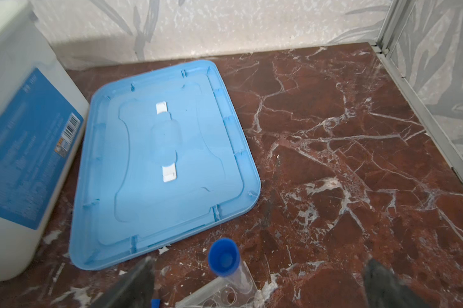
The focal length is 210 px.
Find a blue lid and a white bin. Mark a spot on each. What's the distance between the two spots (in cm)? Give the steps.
Blue lid: pixel (169, 179), depth ≈ 31.0 cm
White bin: pixel (27, 105), depth ≈ 27.1 cm
Difference in the image plane ≈ 19.4 cm
Depth difference = 31.0 - 27.1 = 3.9 cm
Total distance = √(difference in the image plane² + depth difference²) = √(19.4² + 3.9²) = 19.8 cm
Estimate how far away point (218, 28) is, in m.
0.489
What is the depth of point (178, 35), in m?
0.495
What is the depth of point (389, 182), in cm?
29.7
